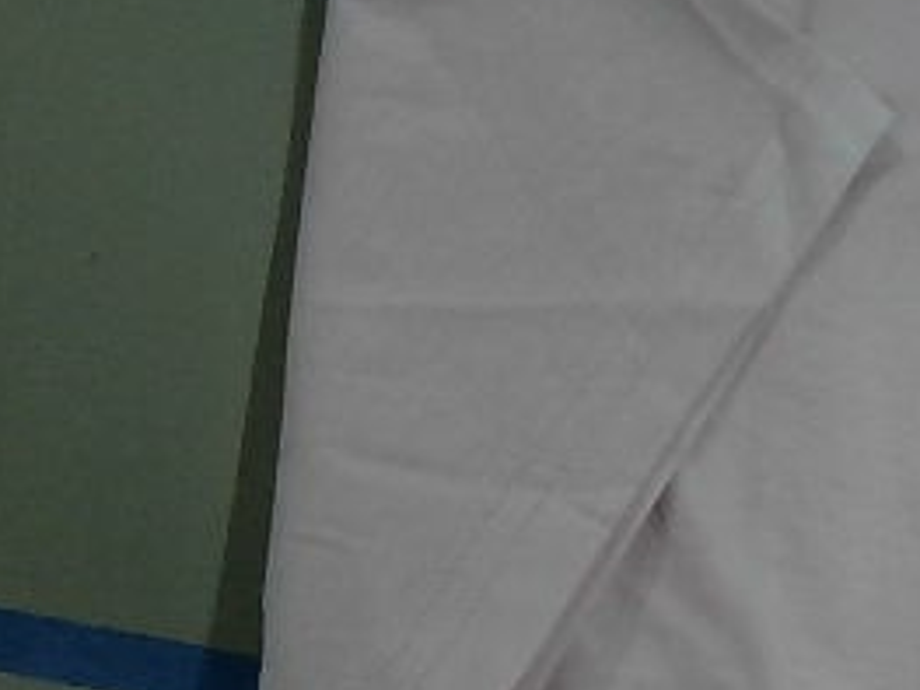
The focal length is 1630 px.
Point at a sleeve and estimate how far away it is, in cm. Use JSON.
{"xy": [585, 155], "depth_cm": 30.8}
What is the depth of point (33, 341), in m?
0.266
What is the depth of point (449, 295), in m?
0.293
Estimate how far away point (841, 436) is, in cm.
31.7
